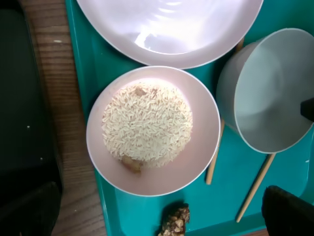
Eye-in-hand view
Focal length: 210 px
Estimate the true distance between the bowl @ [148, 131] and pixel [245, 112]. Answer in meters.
About 0.121 meters.
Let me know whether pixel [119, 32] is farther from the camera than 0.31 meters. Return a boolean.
False
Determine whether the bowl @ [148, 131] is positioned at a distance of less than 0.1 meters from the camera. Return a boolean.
False
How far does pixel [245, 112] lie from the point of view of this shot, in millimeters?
Looks like 251 millimeters.
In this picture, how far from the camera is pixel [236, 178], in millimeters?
Estimated at 273 millimeters.
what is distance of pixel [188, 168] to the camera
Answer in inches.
Roughly 8.4 inches from the viewpoint.
